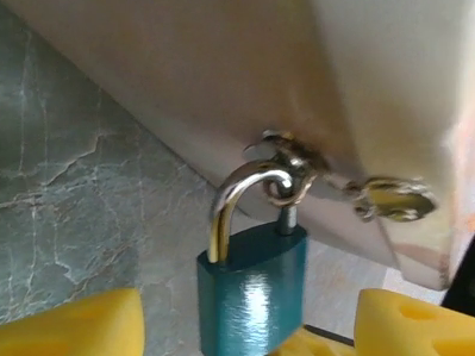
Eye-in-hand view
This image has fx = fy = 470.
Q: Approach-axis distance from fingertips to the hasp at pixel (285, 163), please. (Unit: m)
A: Approximately 0.007m.
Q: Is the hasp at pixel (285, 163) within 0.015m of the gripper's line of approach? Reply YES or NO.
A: NO
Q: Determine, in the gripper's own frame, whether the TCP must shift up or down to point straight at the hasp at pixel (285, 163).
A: It's up in the gripper's frame.
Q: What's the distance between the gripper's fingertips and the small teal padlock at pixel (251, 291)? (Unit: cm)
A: 0.4cm in a straight line.
